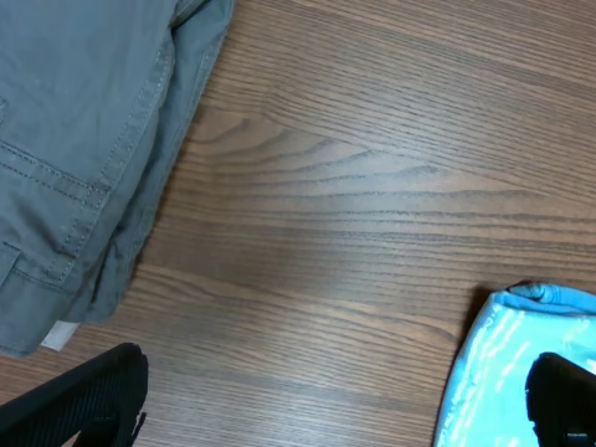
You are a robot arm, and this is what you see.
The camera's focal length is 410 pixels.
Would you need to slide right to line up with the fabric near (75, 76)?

nope

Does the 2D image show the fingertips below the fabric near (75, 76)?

yep

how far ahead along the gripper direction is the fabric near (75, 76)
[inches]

5.4 inches

